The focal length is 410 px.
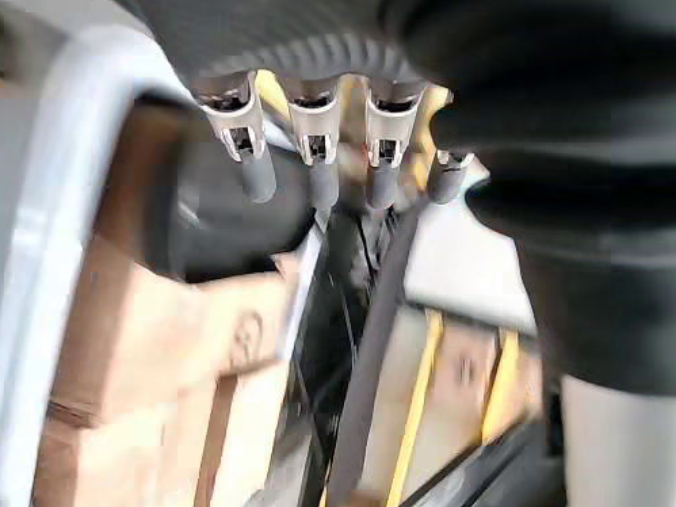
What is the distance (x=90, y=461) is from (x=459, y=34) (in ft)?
1.28

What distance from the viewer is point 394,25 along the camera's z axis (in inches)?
2.48

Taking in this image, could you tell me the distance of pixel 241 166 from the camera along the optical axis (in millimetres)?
157

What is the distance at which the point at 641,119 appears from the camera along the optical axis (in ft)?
0.15

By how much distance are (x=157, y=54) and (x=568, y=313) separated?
304mm

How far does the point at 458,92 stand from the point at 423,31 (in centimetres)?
1.1

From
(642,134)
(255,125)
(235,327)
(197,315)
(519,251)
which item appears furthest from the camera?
(235,327)

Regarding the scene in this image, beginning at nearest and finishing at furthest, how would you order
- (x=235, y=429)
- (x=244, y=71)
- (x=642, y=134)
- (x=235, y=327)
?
(x=642, y=134) < (x=244, y=71) < (x=235, y=327) < (x=235, y=429)

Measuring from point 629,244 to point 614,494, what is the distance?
0.05 m

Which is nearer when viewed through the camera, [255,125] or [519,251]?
[519,251]

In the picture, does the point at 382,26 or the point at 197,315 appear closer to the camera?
the point at 382,26

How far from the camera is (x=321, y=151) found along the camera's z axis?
0.16 meters

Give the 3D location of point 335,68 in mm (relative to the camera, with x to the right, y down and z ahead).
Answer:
(0, -39, 87)

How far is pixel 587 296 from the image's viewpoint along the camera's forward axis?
62 mm

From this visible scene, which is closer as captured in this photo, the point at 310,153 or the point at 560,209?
the point at 560,209

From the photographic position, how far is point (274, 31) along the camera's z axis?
0.08m

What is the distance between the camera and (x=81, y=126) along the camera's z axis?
10.34 inches

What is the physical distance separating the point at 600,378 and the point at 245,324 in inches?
18.61

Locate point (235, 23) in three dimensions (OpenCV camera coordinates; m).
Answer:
(-0.018, -0.042, 0.077)

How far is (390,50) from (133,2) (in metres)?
0.05

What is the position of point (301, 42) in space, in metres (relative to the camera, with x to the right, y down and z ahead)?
(-0.007, -0.040, 0.080)

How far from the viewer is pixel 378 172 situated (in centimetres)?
16.8

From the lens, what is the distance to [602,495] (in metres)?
0.07
